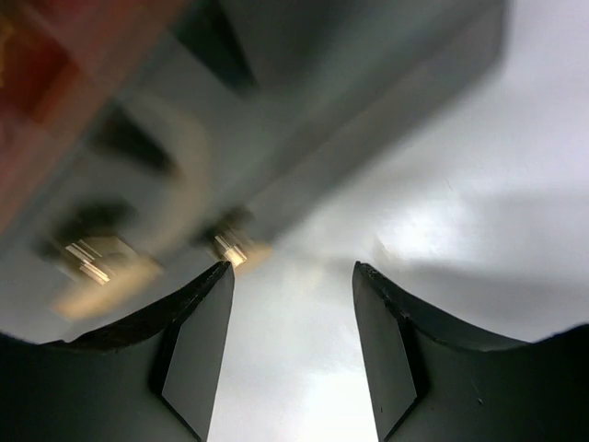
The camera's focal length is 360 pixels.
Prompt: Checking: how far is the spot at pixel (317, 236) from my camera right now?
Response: 0.215 meters

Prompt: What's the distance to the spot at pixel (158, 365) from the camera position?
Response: 0.072 meters

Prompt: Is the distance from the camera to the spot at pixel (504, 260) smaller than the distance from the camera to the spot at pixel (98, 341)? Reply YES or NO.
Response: NO

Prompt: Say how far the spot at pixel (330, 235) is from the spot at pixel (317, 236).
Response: 0.009 meters

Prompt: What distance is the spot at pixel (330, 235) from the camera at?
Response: 0.211 meters

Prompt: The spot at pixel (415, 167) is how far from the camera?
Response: 0.190 meters

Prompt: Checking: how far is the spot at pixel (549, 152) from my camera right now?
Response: 0.163 meters

